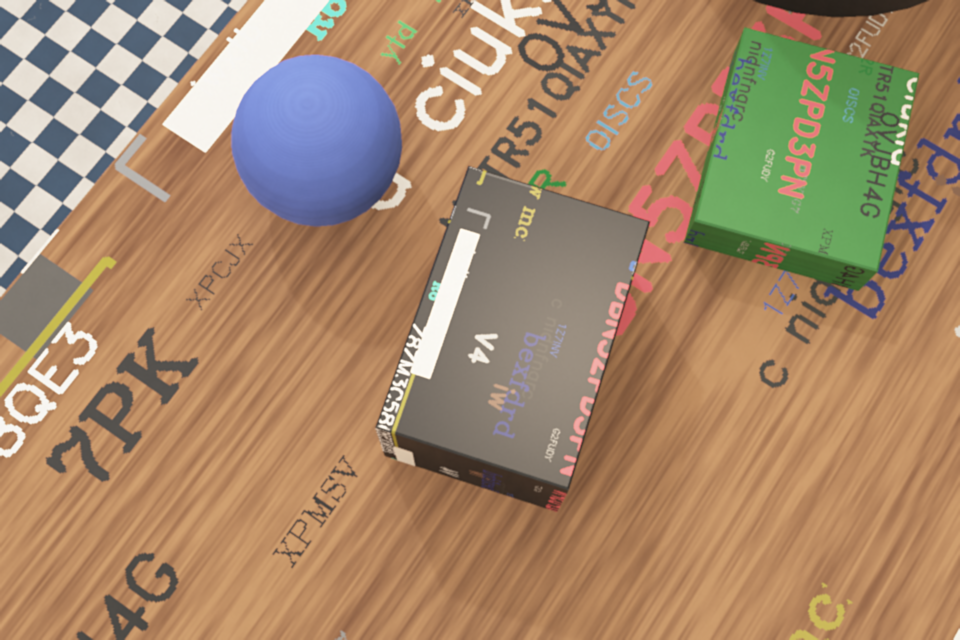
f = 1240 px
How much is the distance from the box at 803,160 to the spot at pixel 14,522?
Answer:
A straight line from the box at 803,160 to the spot at pixel 14,522 would be 13.4 inches long.
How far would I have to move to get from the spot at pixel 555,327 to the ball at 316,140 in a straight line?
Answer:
Measured in 3D, the distance from the spot at pixel 555,327 to the ball at 316,140 is 4.4 inches.
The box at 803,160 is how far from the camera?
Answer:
The distance from the camera to the box at 803,160 is 19.5 inches.
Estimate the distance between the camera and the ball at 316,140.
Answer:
The depth of the ball at 316,140 is 17.9 inches.
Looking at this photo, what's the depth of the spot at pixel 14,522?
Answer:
From the viewpoint of this photo, the spot at pixel 14,522 is 18.7 inches away.
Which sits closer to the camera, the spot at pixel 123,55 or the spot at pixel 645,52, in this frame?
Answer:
Weighing the spot at pixel 123,55 against the spot at pixel 645,52 for camera distance, the nearer is the spot at pixel 645,52.
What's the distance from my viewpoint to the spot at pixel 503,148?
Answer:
The spot at pixel 503,148 has a depth from the camera of 20.6 inches.
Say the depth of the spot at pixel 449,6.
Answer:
By my estimate, the spot at pixel 449,6 is 21.4 inches from the camera.
